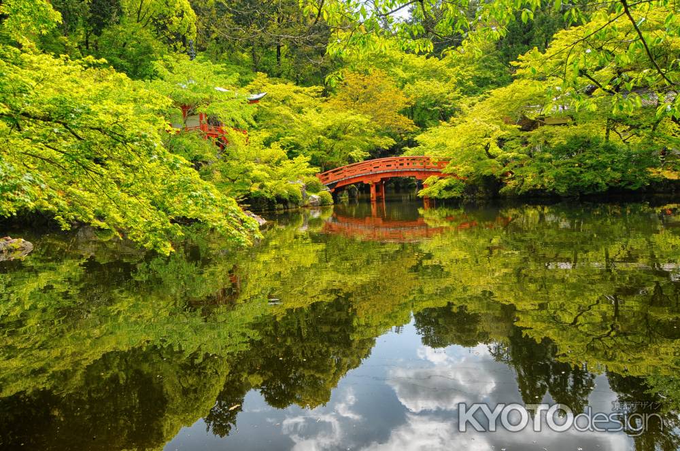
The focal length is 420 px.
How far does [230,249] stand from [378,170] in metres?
16.1

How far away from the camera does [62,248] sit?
1025cm

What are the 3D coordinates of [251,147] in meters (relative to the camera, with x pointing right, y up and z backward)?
(-3.56, 3.12, -16.94)

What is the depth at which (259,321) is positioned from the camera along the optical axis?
4477 mm

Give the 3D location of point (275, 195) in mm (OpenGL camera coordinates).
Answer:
(-3081, 1418, -20266)

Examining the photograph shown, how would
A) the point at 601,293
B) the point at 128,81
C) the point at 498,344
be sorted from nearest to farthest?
the point at 498,344 < the point at 601,293 < the point at 128,81

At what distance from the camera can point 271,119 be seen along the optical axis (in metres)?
23.6

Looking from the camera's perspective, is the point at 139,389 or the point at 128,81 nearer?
the point at 139,389

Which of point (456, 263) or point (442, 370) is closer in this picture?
point (442, 370)

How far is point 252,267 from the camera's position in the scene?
7.29 meters

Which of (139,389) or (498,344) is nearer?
(139,389)

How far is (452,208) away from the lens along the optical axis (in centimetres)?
1812

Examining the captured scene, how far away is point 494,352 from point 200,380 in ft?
7.90

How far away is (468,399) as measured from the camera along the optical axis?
2916 mm

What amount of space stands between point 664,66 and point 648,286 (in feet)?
37.2

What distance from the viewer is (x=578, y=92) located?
11.5 ft

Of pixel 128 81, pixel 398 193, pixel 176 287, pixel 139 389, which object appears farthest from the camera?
pixel 398 193

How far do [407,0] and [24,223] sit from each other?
15949 mm

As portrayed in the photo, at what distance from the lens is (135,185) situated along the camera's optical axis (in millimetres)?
4570

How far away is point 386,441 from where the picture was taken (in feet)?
8.35

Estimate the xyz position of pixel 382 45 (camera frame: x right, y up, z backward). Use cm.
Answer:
(37, 155, -364)

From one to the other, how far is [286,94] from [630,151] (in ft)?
54.7

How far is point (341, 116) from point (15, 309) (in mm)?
19654
